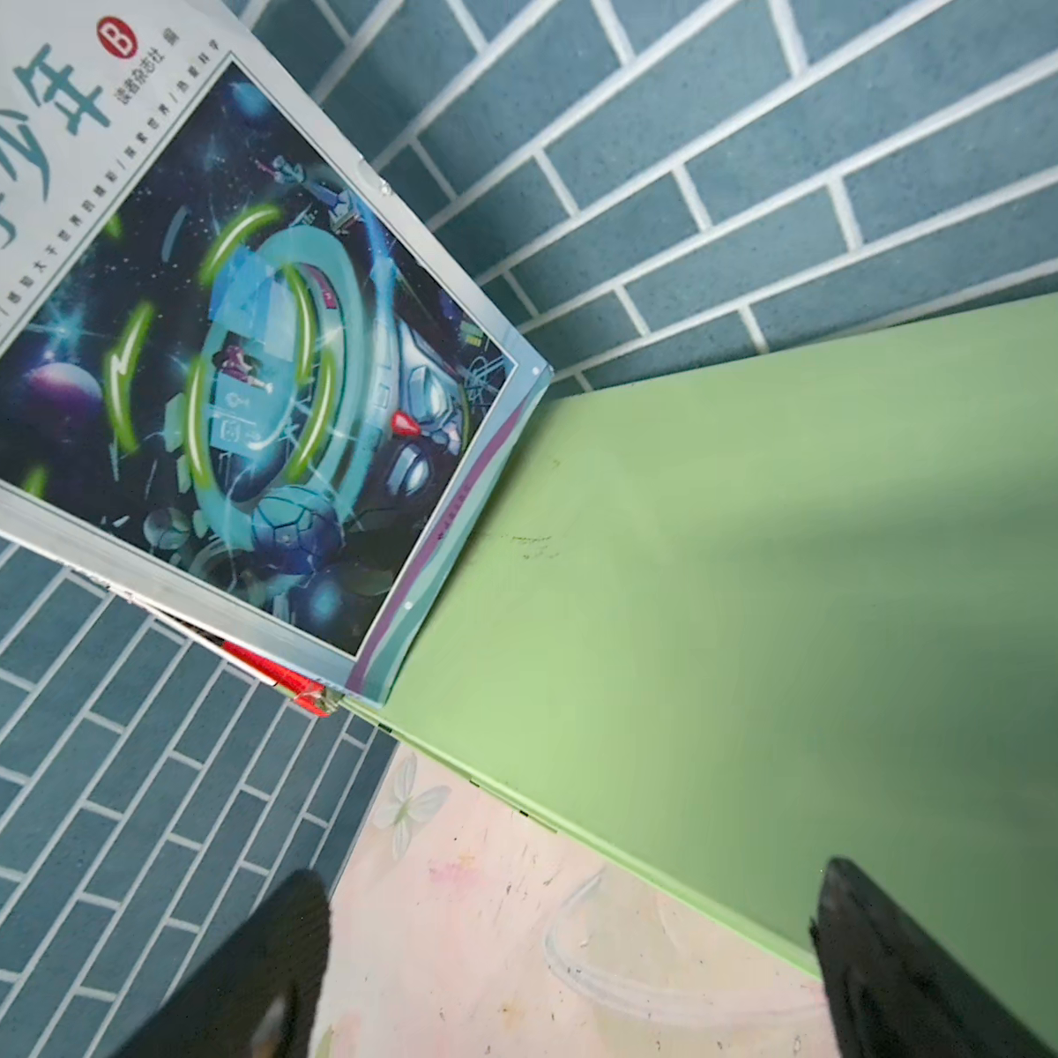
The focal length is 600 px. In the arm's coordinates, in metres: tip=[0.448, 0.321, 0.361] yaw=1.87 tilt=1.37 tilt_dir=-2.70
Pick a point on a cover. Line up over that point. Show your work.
Cover: at (92, 302)
Where the gripper would land: (740, 1005)
Error right in the picture: about -0.132 m
Error up in the picture: about 0.189 m
Picture right, in the arm's axes = (cos(yaw), sin(yaw)) = (cos(1.87), sin(1.87)) = (-0.295, 0.956)
Picture up, in the arm's axes = (-sin(yaw), cos(yaw)) = (-0.956, -0.295)
Move = error right * picture right + error up * picture up = -0.132 * (-0.295, 0.956) + 0.189 * (-0.956, -0.295) = (-0.142, -0.182) m
New position = tip + move = (0.448, 0.321) + (-0.142, -0.182) = (0.306, 0.139) m
Length of the move = sqrt((-0.142)^2 + (-0.182)^2) = 0.231 m
Lined up before the move (within 0.02 m)? 0.231 >= 0.02, so no
